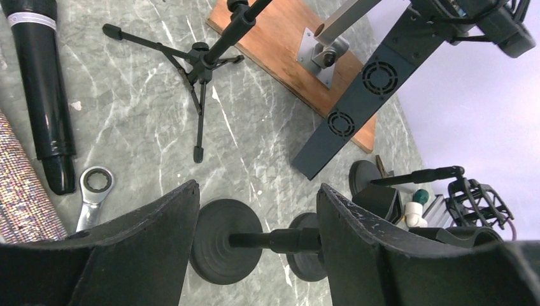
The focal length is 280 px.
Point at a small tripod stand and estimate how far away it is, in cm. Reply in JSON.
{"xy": [201, 57], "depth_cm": 32.8}
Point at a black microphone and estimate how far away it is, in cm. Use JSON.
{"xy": [30, 14], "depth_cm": 26.2}
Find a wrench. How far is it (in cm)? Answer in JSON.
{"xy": [94, 196], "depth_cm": 28.2}
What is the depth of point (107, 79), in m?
0.325
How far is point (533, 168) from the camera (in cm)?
66.3
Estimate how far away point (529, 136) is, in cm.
65.2
